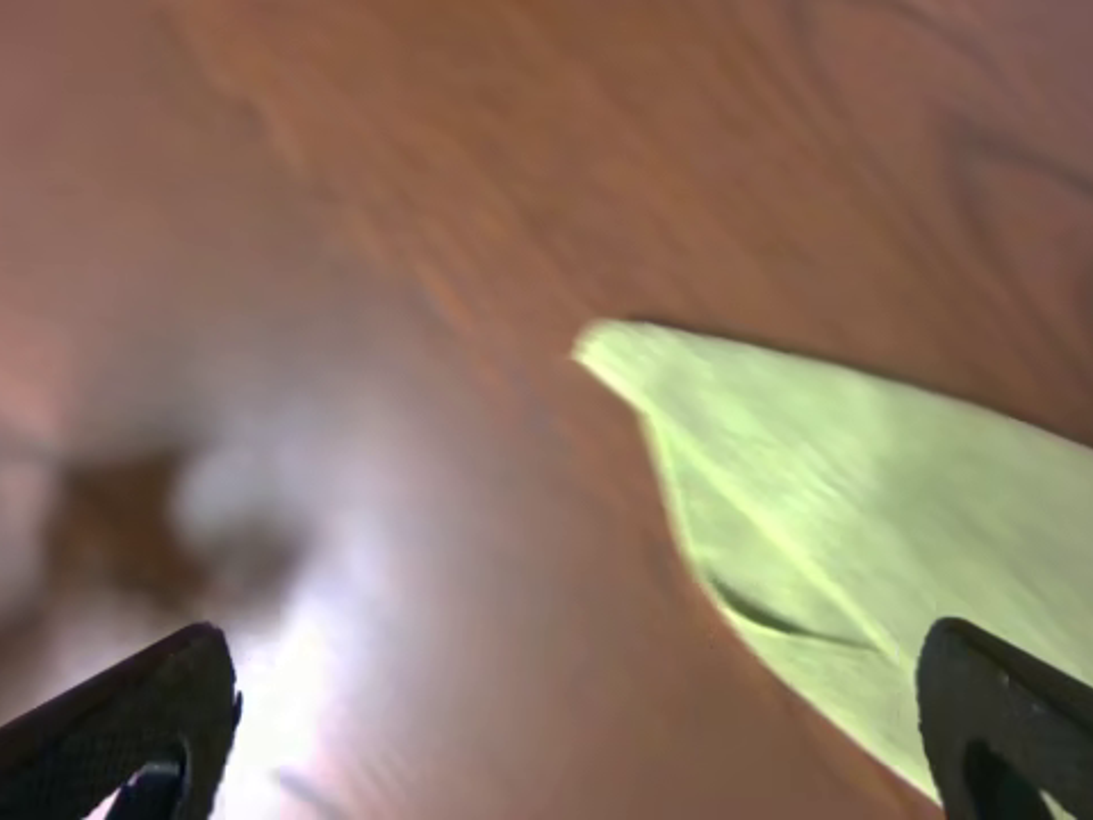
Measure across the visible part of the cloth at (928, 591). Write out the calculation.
Real size ≈ 16.6 cm
Edge pixels: (879, 758), (983, 411)
Size in the image = √((983 − 879)² + (758 − 411)²) = 362 px
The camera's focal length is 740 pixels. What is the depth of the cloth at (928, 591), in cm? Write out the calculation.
Depth = focal length × real size ÷ size in the image = 740 × 16.6 ÷ 362 = 33.9 cm
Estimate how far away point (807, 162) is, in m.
0.357
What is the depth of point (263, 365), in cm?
37.1
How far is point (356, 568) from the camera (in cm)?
36.0
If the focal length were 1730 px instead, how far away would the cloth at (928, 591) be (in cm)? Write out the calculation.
Depth = focal length × real size ÷ size in the image = 1730 × 16.6 ÷ 362 = 79.3 cm
